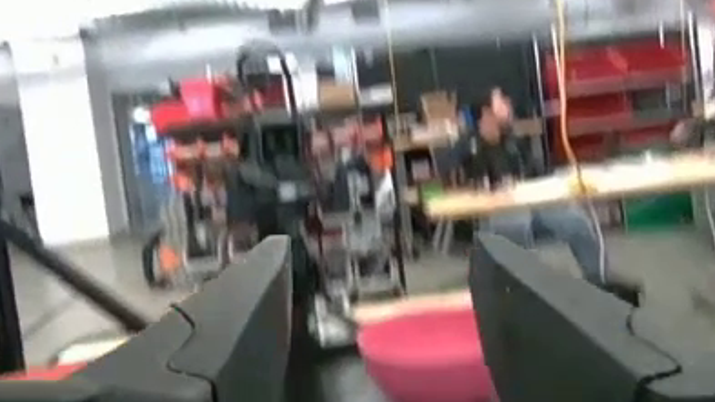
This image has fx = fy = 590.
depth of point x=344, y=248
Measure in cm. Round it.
245 centimeters.
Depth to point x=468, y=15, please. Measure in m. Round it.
4.30 meters, roughly.
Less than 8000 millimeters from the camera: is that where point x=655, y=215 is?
yes
